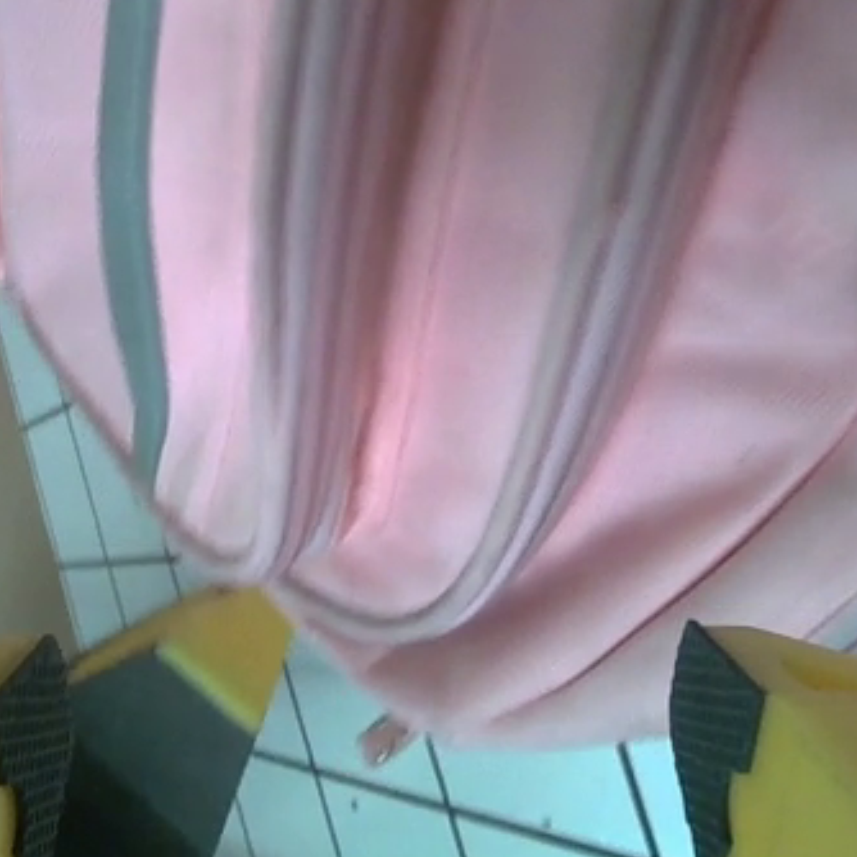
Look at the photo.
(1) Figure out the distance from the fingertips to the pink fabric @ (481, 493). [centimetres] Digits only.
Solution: 7.1
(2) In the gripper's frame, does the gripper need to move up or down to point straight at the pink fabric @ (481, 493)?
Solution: down
